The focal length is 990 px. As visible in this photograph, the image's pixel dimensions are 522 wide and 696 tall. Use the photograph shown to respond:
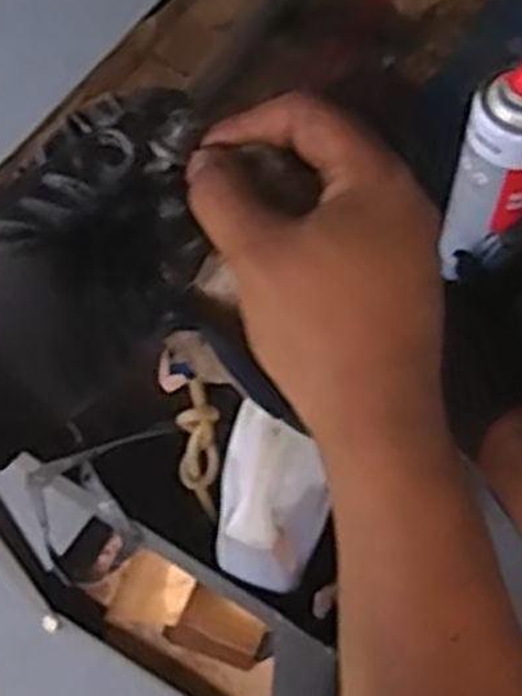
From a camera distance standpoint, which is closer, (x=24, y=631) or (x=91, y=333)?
(x=91, y=333)

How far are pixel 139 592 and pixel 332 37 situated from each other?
0.779m

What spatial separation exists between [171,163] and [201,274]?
0.044 m

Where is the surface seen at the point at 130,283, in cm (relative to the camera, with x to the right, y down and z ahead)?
(-5.4, -2.6, 41.3)

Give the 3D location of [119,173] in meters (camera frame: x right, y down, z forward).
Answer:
(-0.053, -0.066, 0.380)

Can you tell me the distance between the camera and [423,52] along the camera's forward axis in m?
0.947

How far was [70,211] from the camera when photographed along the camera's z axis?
1.226ft

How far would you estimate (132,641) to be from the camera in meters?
1.371

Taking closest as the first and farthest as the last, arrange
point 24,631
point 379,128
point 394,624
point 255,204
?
point 394,624
point 255,204
point 379,128
point 24,631

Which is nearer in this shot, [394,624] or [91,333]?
[394,624]

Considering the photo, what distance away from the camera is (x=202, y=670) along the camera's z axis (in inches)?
53.01

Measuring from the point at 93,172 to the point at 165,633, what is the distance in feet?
3.558

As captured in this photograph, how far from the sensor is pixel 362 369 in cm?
32.1

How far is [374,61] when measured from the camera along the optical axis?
0.939m

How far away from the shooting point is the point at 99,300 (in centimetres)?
40.1

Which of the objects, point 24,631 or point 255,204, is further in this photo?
point 24,631

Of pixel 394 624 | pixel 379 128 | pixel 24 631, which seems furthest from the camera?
pixel 24 631

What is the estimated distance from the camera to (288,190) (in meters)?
0.374

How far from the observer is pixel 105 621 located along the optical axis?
137.5 cm

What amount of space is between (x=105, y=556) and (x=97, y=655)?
0.140m

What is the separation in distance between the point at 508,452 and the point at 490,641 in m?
0.342

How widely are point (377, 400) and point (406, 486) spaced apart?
29 mm

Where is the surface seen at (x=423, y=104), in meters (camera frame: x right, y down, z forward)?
(0.150, -0.222, 0.915)
